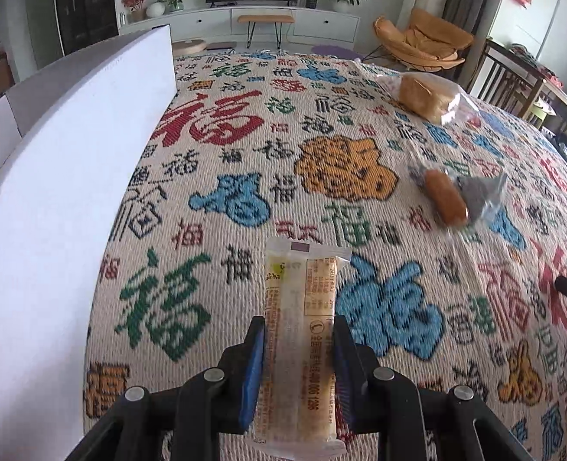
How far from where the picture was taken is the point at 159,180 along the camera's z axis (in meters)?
0.200

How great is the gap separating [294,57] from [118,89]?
1.146ft

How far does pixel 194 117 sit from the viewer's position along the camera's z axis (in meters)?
0.260

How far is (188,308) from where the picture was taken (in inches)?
5.57

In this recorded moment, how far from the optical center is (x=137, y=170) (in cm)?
20.6

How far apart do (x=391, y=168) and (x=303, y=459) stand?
23.2 centimetres

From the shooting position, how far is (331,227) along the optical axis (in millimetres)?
182

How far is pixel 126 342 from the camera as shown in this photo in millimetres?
125

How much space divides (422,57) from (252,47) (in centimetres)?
142.5

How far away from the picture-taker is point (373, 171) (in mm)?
222

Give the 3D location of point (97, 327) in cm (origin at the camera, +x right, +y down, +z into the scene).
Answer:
(-11.6, 5.6, 12.7)

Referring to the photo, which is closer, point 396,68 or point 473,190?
point 473,190

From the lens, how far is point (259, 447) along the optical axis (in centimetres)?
8.3

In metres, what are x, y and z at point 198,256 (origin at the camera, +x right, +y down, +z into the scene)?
(-0.053, 0.015, 0.161)

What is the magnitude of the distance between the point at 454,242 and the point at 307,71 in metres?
0.328

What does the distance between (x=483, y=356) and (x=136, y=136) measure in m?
0.323

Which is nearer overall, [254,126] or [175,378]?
[175,378]

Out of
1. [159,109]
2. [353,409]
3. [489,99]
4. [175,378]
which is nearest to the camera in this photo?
[353,409]

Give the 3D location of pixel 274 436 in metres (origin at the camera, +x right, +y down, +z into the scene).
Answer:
(-0.005, 0.081, 0.084)

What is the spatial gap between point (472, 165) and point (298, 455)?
1.092 feet

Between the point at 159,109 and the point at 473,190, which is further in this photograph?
the point at 159,109

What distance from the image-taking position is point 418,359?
129mm

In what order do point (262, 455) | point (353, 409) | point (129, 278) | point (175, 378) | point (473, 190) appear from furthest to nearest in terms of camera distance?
point (473, 190) → point (129, 278) → point (175, 378) → point (262, 455) → point (353, 409)
